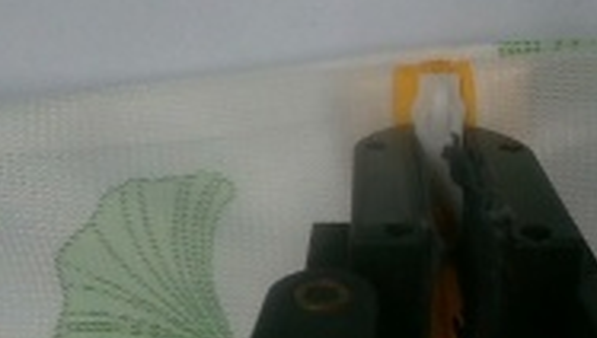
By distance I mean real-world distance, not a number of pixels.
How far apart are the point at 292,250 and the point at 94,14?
5.3cm

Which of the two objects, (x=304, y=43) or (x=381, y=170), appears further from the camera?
(x=304, y=43)

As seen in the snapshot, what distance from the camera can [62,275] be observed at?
11.7 centimetres

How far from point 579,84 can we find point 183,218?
68 mm

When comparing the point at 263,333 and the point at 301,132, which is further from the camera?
the point at 301,132

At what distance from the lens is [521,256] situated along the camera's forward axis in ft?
0.224

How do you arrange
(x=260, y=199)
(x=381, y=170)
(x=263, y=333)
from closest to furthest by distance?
(x=263, y=333)
(x=381, y=170)
(x=260, y=199)

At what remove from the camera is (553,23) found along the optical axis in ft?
0.364

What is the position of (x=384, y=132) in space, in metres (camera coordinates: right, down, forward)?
(0.012, -0.005, 0.097)

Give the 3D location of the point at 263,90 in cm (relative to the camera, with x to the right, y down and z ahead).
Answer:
(-0.5, -1.3, 11.5)

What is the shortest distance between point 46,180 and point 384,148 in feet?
0.195

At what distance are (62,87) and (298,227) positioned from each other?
0.047 metres

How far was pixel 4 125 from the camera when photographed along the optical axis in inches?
4.74

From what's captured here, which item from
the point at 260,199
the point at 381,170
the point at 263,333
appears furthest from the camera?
the point at 260,199

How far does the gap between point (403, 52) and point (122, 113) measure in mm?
47

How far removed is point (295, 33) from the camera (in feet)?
0.382

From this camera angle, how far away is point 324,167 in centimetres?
11.3

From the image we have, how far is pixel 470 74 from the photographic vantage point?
10.2 cm

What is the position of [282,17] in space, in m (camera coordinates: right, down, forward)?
(-0.002, -0.026, 0.117)

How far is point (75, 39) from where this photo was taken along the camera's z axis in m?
0.122

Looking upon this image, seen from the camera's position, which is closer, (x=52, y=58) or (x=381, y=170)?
(x=381, y=170)

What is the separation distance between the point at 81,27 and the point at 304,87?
0.040m

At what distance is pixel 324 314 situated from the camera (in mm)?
65
